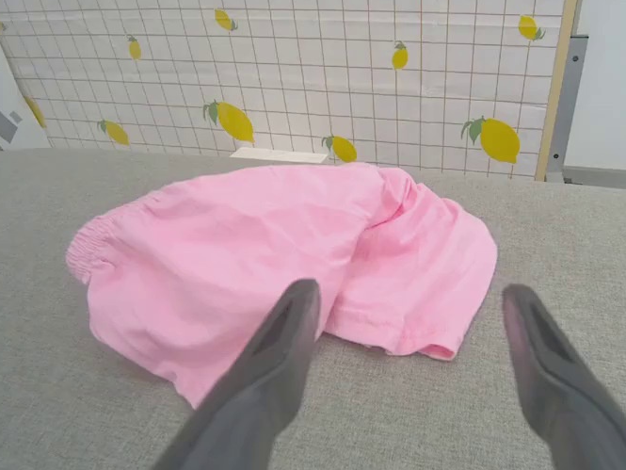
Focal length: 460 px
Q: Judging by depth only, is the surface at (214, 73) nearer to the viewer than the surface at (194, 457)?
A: No
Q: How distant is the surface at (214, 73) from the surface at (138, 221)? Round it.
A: 84 cm
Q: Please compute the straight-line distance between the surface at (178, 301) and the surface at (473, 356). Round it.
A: 17 cm
